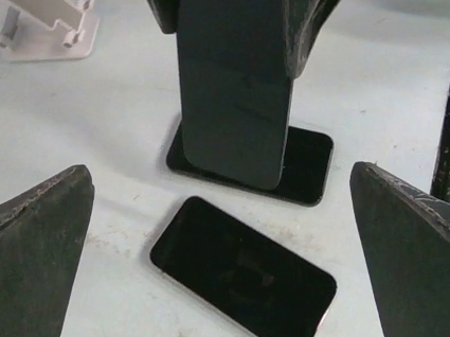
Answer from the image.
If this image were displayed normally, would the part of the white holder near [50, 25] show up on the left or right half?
Left.
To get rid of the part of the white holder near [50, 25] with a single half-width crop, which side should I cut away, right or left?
Left.
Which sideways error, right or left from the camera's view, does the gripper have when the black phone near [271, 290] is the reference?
Left.
